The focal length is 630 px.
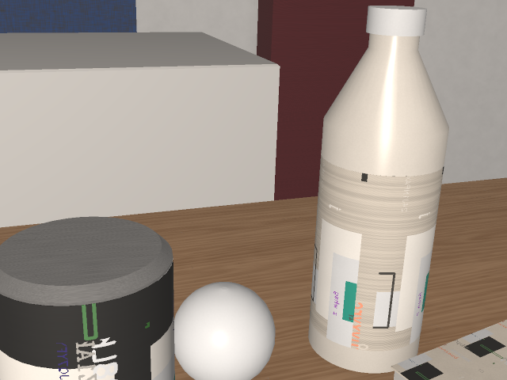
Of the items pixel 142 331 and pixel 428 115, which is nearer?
pixel 142 331

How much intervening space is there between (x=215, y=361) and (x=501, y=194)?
17.63 inches

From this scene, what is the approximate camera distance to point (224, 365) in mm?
319

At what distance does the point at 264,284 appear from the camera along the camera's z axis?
0.459 metres

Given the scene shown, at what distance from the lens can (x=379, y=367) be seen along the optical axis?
36.2 cm

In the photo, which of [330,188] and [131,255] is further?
[330,188]

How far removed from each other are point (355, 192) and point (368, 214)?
13 mm

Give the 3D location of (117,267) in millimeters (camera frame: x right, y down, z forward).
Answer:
(-46, 26, 214)

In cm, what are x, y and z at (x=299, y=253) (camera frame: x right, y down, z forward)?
(3.7, 5.2, 50.9)

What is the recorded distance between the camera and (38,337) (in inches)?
8.01

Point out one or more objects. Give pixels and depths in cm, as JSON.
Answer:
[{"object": "ball", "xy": [223, 332], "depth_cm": 31.8}]

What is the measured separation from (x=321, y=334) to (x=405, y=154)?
0.123 metres

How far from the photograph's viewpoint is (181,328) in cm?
32.8

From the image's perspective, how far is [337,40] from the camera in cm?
280.5

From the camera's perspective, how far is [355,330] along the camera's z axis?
1.166 ft

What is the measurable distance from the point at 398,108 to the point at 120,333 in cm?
18.3

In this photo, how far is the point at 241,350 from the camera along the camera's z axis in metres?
0.319

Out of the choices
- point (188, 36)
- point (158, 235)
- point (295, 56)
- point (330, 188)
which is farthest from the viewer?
point (295, 56)
